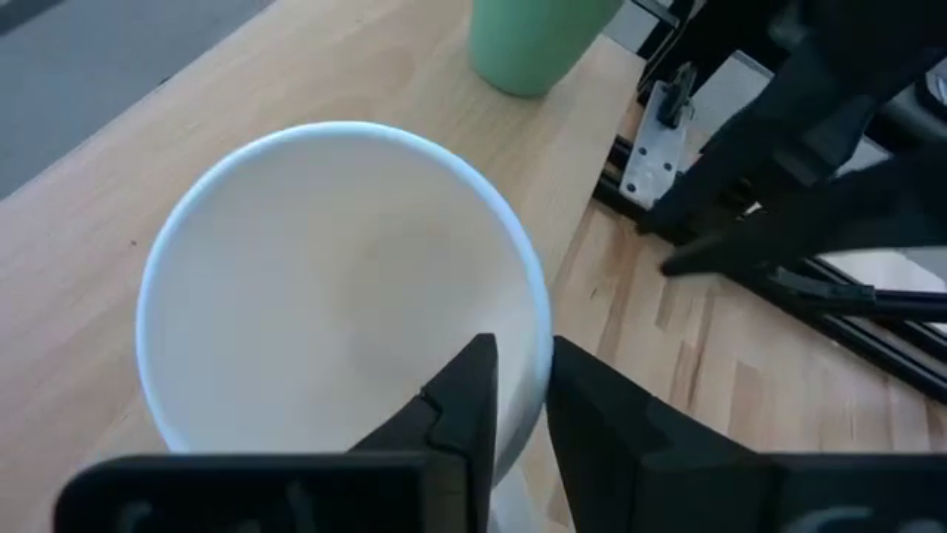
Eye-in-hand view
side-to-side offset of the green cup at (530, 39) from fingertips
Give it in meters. right by 0.016
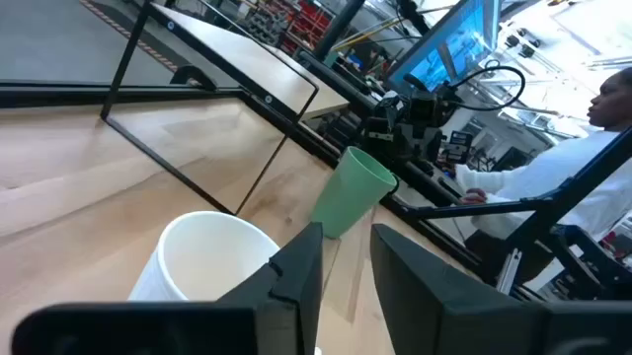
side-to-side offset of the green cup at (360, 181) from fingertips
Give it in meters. right by 0.057
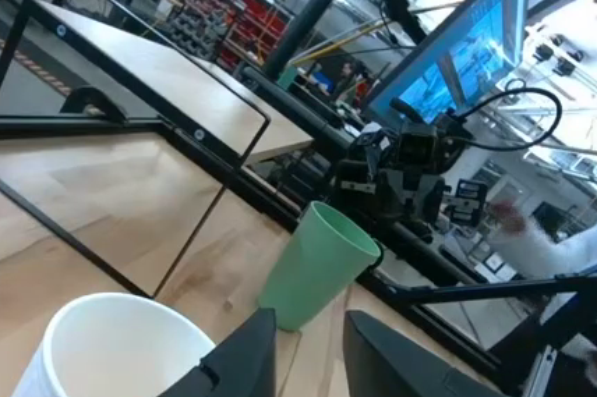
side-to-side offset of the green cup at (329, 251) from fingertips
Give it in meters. right by 0.057
